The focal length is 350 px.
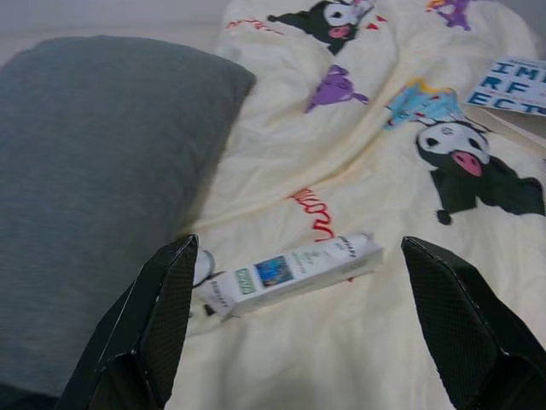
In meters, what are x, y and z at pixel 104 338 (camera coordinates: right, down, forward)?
(-0.033, 0.027, 0.068)

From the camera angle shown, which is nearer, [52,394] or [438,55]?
[52,394]

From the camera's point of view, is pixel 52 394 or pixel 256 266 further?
pixel 256 266

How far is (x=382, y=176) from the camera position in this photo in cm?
39.6

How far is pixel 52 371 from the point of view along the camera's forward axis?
16.7 cm

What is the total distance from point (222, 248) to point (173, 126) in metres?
0.116

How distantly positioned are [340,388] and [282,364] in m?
0.043

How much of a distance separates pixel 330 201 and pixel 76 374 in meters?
0.324

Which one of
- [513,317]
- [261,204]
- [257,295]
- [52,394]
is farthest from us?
[261,204]

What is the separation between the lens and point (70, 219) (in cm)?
20.4

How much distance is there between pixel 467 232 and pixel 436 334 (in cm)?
29.2

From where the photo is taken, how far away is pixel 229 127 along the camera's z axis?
1.342ft

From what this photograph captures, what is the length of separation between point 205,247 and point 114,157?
0.374 feet

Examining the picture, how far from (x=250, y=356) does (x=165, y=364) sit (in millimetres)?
190

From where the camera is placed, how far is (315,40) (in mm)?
648

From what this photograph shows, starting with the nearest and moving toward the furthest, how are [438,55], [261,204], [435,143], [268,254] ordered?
[268,254] → [261,204] → [435,143] → [438,55]

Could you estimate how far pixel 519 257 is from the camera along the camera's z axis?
339 millimetres

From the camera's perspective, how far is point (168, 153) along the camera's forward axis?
0.279 metres

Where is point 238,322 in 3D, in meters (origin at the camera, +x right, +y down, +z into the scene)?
(-0.026, 0.095, 0.269)

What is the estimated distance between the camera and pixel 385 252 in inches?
12.57

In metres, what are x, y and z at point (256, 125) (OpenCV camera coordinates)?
(-0.020, -0.091, 0.431)

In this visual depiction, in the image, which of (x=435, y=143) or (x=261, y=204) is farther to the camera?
(x=435, y=143)

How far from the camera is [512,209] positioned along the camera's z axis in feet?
1.249
